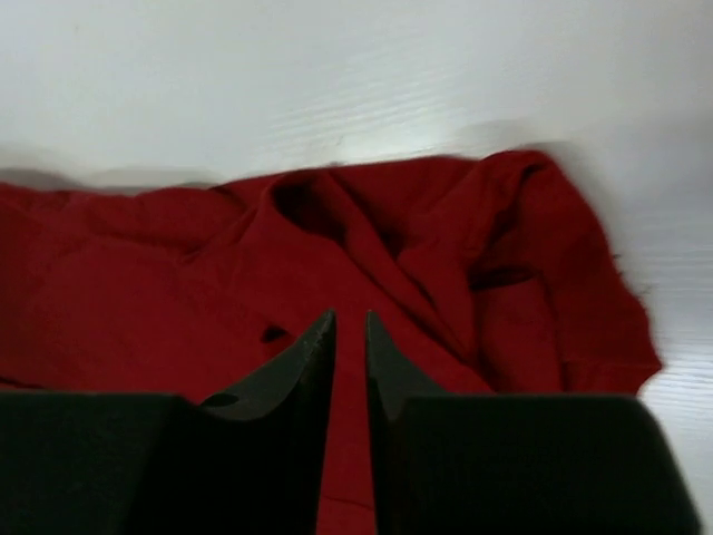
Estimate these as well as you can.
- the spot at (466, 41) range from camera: 21 centimeters.
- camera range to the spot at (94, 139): 32 centimeters.
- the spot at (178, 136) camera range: 29 centimeters.
